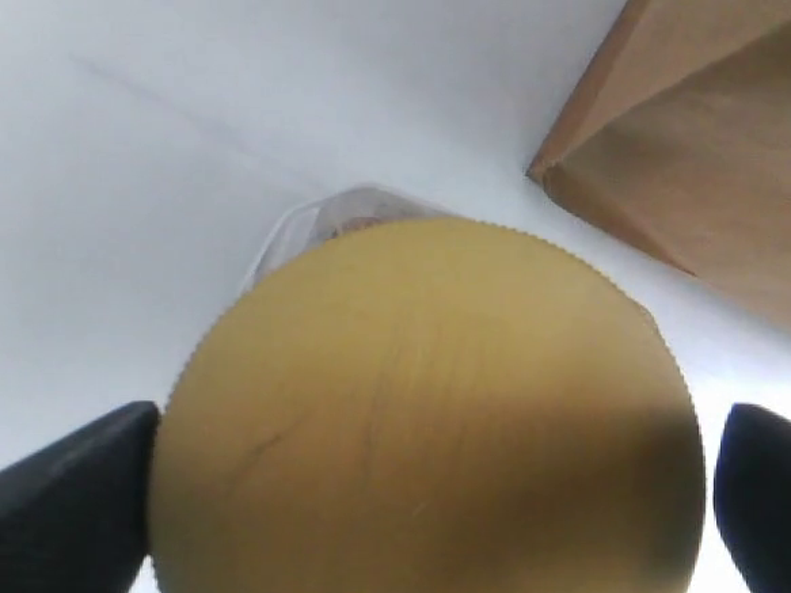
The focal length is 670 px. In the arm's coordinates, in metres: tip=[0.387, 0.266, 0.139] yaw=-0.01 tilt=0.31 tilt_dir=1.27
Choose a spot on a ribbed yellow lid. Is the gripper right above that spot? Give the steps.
Ribbed yellow lid: pixel (428, 449)
Going straight down, the gripper lands at: (441, 486)
Gap right in the image ~ -0.003 m
Gap up in the image ~ 0.008 m
Image right, in the arm's axes = (cos(yaw), sin(yaw)) = (cos(-0.01), sin(-0.01)) = (1.000, -0.010)
Image up, in the arm's axes = (-sin(yaw), cos(yaw)) = (0.010, 1.000)
Move = gap right * image right + gap up * image up = -0.003 * (1.000, -0.010) + 0.008 * (0.010, 1.000) = (-0.003, 0.008) m
New position = tip + move = (0.387, 0.266) + (-0.003, 0.008) = (0.384, 0.274) m
Distance to move = sqrt((-0.003)**2 + 0.008**2) = 0.009 m
Lined up (within 0.02 m)? 0.009 < 0.02, so yes
